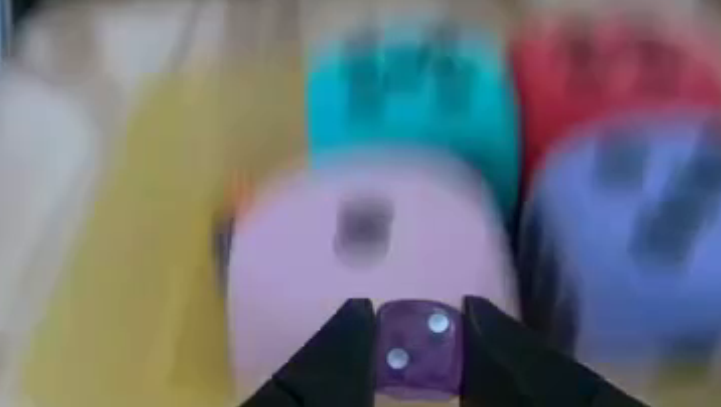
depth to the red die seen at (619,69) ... 24.1 cm.
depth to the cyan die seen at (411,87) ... 24.5 cm.
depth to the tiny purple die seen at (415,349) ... 9.9 cm.
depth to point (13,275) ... 30.5 cm.
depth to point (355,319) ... 9.5 cm.
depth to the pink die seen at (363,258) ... 18.2 cm.
